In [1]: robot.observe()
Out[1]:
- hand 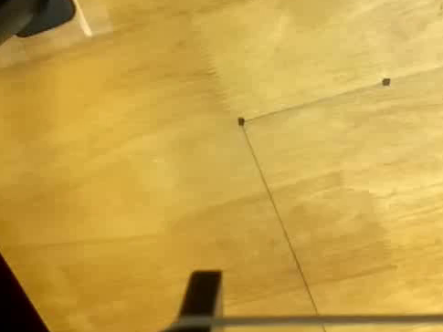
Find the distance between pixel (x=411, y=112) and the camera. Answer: Pixel (x=411, y=112) sits about 45.7 cm away.
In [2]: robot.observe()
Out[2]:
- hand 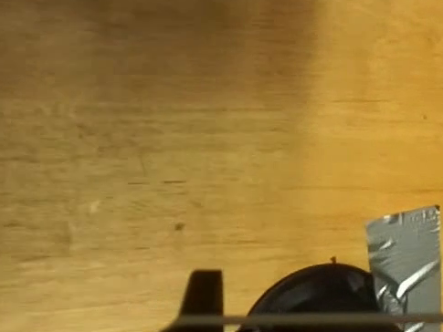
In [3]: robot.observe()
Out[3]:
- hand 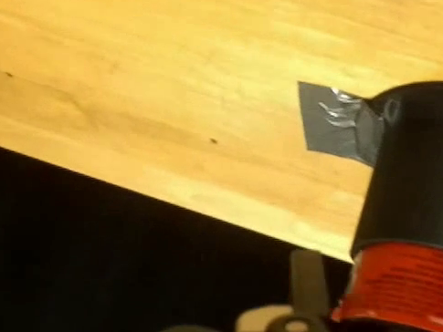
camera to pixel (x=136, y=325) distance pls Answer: Somewhere near 75.1 cm.
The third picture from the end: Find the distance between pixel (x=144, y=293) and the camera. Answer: Pixel (x=144, y=293) sits about 56.3 cm away.
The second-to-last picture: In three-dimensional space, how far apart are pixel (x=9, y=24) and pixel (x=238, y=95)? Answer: Roughly 11.1 cm.
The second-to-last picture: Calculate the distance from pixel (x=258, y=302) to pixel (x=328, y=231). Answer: Around 5.6 cm, point to point.
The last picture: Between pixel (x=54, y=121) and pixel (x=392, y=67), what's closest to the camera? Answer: Pixel (x=392, y=67) is closer.
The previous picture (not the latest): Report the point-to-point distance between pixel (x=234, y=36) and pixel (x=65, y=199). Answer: Around 11.5 cm.
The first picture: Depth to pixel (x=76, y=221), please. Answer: I'd say 53.7 cm.
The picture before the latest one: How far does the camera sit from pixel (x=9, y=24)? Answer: Estimated at 31.1 cm.
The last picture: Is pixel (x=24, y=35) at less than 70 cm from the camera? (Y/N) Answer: Y
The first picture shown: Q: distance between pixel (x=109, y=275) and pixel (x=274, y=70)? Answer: Somewhere around 22.6 cm.
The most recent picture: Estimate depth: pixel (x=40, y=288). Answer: Roughly 78.3 cm.
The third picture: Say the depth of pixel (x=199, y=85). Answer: 36.3 cm, roughly.
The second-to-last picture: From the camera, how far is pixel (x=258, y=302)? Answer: 37.3 cm from the camera.
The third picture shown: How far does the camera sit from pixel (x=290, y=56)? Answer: 30.6 cm or so.
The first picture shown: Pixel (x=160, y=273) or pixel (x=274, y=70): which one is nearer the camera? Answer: That would be pixel (x=274, y=70).
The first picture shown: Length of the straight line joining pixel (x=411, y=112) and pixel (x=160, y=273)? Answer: roughly 23.9 cm
